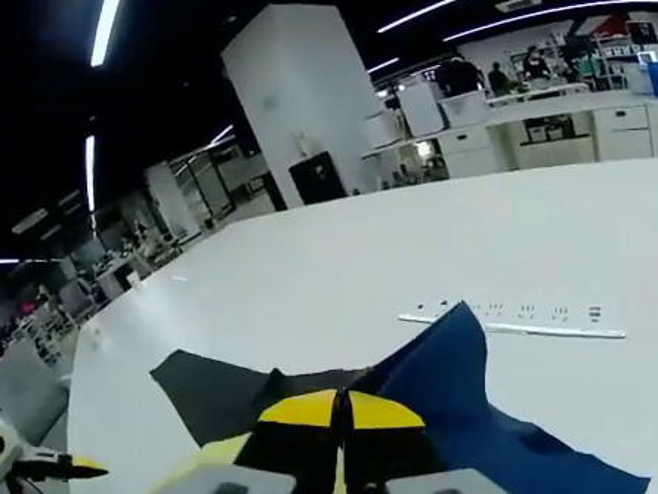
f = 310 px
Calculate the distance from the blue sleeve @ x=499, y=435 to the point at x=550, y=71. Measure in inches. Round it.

232

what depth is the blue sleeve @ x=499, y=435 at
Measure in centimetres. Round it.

18

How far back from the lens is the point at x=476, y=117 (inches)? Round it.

74

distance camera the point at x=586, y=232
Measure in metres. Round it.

0.37

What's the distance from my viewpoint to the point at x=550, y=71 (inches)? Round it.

144

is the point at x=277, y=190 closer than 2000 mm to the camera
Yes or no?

no

